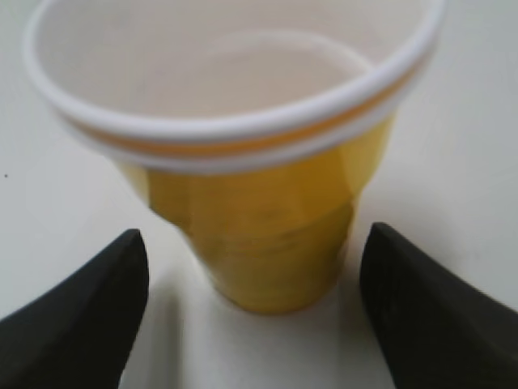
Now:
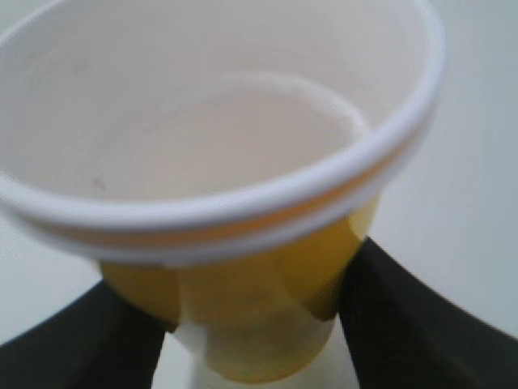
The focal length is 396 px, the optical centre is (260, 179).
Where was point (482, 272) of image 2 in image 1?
[427, 162]
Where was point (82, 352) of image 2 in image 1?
on the gripper
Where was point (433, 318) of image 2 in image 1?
on the gripper
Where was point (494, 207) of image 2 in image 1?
[440, 102]
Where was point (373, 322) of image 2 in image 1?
on the gripper
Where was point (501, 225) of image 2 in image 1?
[447, 118]
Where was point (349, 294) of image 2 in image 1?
on the gripper
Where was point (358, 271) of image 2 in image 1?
on the gripper
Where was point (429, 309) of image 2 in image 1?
on the gripper
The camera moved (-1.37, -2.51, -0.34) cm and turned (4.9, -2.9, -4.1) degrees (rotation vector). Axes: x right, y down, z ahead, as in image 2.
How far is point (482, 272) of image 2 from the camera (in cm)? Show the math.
In image 1: (427, 162)
Lens distortion: small
Without the rotation = (427, 162) rotated by (-4.9, 2.9, 4.1) degrees = (451, 209)
Disparity in y = 209 - 272 = -63 px
Pixels from centre = 209 - 179 = 30 px
Depth = (focal length * move down - pixels from centre * move ahead) / disparity = (396 * (-2.51) - 30 * (-0.34)) / (-63) = (-993.96 - (-10.2)) / (-63) = -983.76 / (-63) = 15.6 cm
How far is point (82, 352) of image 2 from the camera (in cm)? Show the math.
In image 1: it moves with the camera, so can't triangulate
Depth: about 6.3 cm
